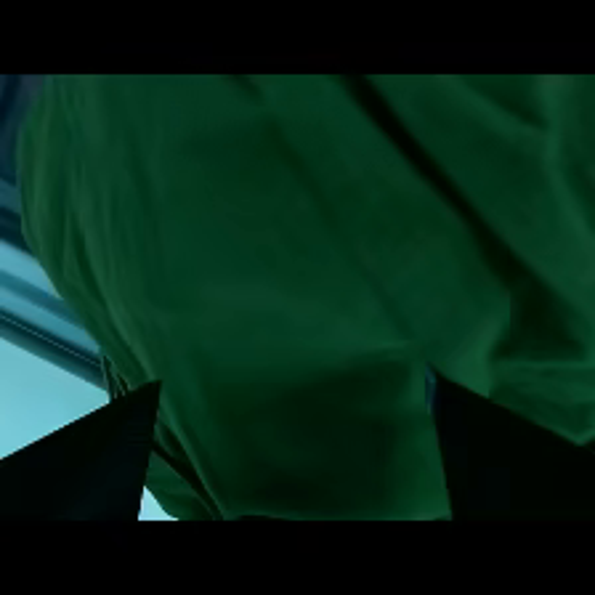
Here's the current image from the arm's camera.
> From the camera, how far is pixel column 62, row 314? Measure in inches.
12.3 inches
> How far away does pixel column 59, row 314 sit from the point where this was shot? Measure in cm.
31.3 centimeters
